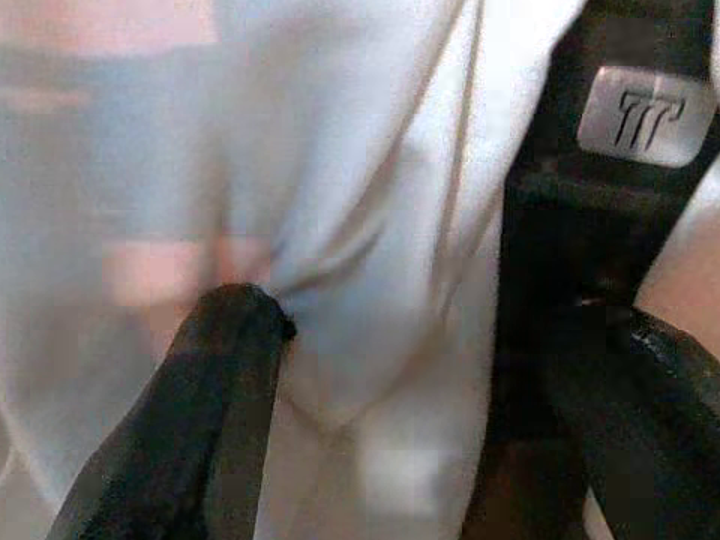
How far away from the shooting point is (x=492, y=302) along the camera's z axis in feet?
0.34

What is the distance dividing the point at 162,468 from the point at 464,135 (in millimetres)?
59

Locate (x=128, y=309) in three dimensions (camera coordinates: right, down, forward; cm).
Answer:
(-3.6, 0.6, 9.5)

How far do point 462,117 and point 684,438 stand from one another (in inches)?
1.95

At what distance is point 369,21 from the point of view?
7.5cm

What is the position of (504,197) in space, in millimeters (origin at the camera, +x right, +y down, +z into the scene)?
(23, -12, 98)

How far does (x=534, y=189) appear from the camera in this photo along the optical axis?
0.325ft

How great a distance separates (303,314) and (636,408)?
54mm

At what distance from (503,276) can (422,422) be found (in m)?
0.03

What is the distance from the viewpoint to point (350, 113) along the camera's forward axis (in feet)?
0.27

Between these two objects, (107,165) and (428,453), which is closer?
(107,165)

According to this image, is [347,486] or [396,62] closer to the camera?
[396,62]

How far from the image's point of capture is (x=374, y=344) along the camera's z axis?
0.334ft

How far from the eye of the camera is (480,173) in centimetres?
8.9

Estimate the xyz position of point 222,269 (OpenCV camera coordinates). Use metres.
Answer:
(-0.022, 0.000, 0.097)

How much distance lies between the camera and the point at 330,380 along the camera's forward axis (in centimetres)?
10.5

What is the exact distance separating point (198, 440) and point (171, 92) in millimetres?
45

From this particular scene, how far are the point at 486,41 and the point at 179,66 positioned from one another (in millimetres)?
41

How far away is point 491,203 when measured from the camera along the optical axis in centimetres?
9.2

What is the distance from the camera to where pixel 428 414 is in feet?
0.38
